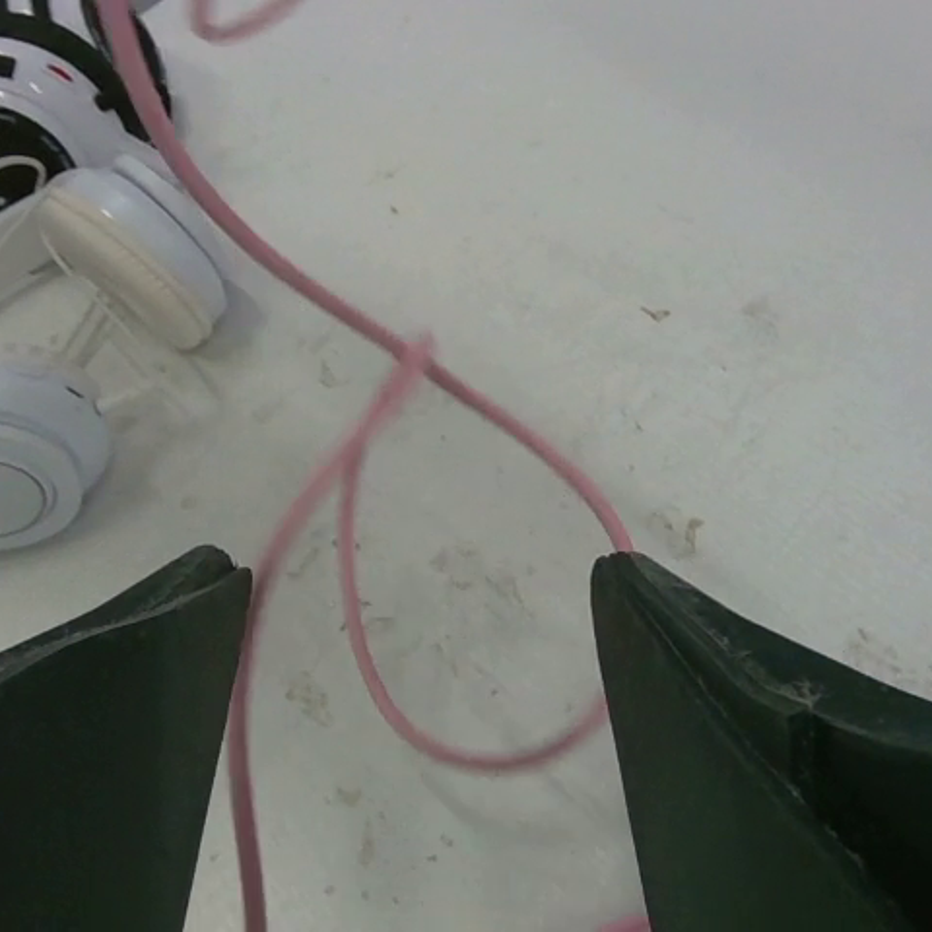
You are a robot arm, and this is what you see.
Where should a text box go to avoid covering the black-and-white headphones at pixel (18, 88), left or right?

Right.

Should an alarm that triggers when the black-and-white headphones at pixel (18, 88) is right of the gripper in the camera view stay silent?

Yes.

